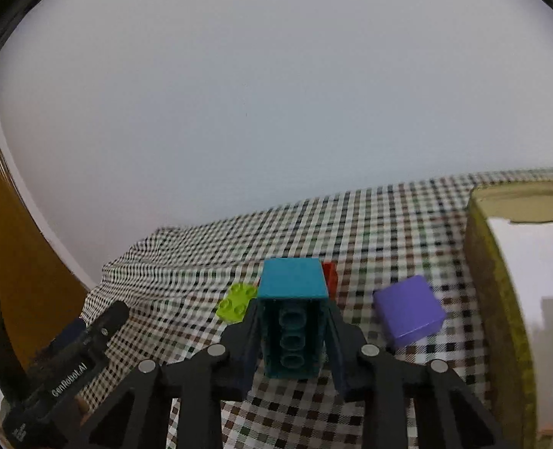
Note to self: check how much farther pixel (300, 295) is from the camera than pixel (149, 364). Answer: About 0.035m
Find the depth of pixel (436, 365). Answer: About 0.058m
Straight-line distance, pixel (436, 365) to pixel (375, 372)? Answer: About 0.025m
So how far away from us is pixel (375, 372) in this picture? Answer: About 0.060m
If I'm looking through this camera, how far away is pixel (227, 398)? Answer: About 0.065m
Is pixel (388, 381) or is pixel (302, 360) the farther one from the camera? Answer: Pixel (302, 360)
